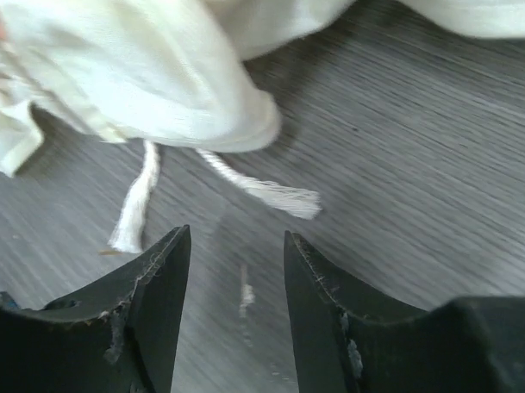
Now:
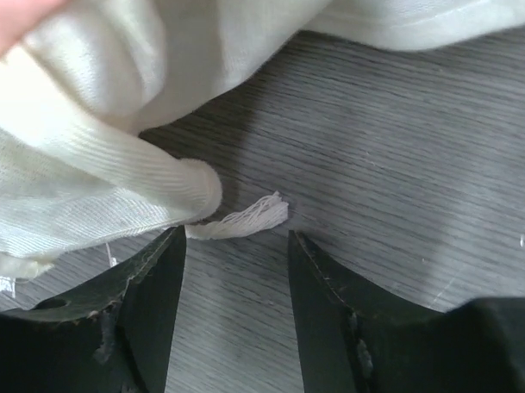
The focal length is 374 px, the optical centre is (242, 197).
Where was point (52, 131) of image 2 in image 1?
moved
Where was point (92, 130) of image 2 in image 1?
moved
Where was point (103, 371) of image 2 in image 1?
on the gripper
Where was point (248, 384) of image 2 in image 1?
out of view
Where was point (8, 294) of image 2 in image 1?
hidden
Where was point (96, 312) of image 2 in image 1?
on the gripper
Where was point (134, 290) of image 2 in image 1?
on the gripper
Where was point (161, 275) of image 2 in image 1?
on the gripper
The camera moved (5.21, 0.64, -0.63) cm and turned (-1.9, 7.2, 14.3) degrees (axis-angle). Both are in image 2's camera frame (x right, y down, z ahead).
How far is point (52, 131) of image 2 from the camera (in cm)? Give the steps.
In image 1: it moved, so can't triangulate
Depth by eye ≈ 6.4 cm
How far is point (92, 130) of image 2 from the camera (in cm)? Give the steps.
In image 1: it moved, so can't triangulate
Depth by eye ≈ 6.7 cm
